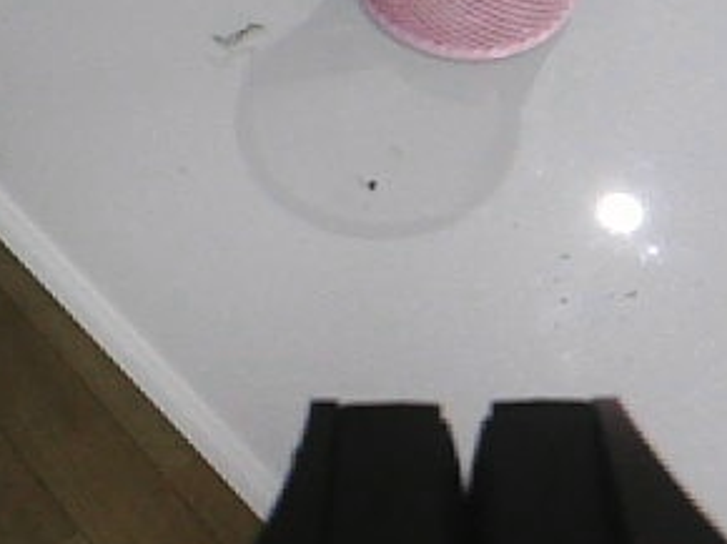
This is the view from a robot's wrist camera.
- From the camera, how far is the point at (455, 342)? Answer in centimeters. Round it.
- 37 cm
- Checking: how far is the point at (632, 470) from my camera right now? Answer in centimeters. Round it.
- 10 cm
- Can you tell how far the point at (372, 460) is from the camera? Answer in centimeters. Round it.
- 11 cm
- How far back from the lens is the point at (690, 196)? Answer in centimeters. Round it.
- 40 cm
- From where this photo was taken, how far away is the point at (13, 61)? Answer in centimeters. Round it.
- 41 cm
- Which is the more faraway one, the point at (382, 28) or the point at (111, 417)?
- the point at (111, 417)
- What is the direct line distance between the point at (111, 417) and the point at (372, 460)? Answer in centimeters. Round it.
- 106 cm
